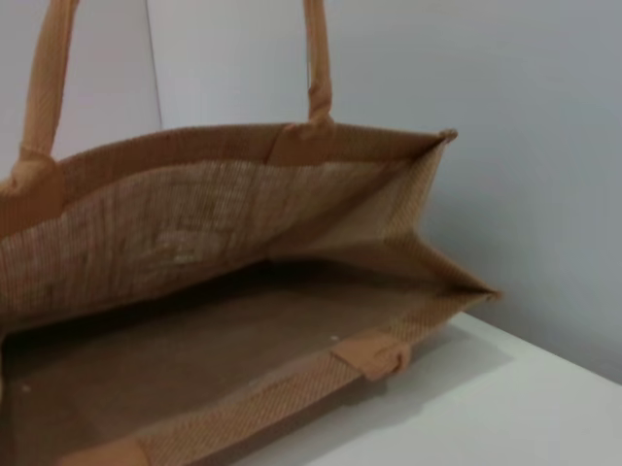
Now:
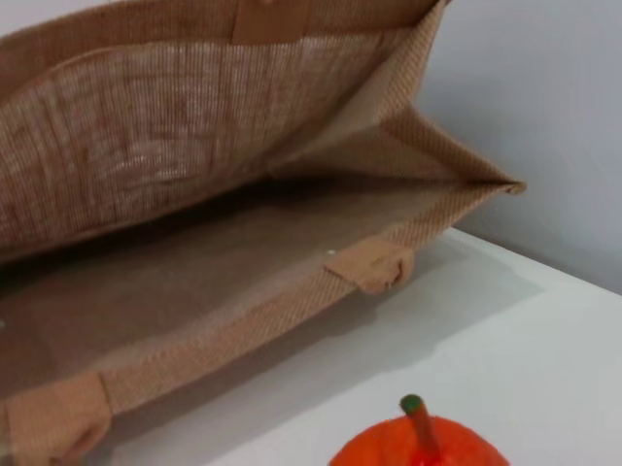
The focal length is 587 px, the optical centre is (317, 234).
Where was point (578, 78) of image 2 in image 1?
[591, 183]
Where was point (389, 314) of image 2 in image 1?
[410, 391]
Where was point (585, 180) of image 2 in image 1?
[598, 276]
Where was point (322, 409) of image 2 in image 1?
out of view
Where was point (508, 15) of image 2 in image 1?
[527, 124]
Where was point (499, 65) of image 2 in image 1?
[518, 167]
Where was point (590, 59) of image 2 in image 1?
[602, 167]
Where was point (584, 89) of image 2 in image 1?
[597, 194]
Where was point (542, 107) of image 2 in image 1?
[558, 207]
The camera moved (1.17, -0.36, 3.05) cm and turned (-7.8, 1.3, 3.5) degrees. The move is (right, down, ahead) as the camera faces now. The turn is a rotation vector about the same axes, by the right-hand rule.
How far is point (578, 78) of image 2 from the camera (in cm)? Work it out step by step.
Same point in image 1: (591, 183)
Lens distortion: small
Without the rotation = (591, 183) rotated by (7.8, -1.3, -3.5) degrees = (575, 85)
Parallax in y = 85 - 78 = 7 px, too small to triangulate
Depth ≈ 36.2 cm
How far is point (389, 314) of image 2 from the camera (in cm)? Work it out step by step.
Same point in image 1: (410, 391)
Lens distortion: small
Without the rotation = (410, 391) rotated by (7.8, -1.3, -3.5) degrees = (401, 302)
Parallax in x = 401 - 389 = 12 px
Pixels from centre = 401 - 317 = 84 px
Depth = (focal length × move right - pixels from centre × move ahead) / parallax = (587 × 1.17 - 84 × 3.05) / 12 = (686.79 - 256.2) / 12 = 430.59 / 12 = 35.9 cm
